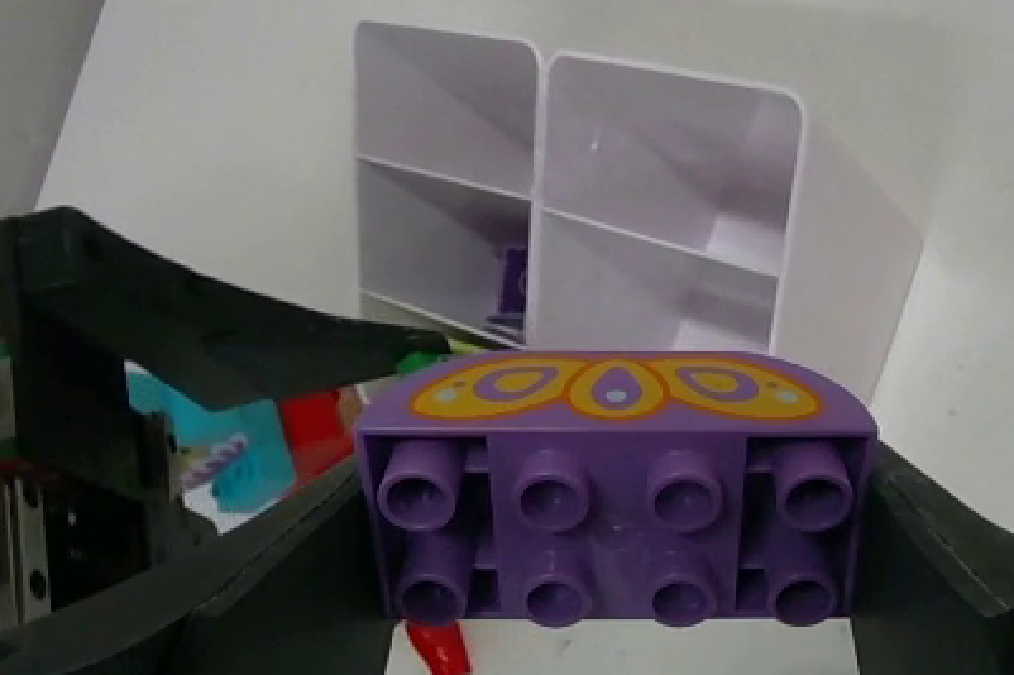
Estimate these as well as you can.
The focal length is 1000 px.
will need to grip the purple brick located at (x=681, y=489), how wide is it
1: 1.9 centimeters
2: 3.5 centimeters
2
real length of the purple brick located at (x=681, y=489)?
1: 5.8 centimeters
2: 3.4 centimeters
1
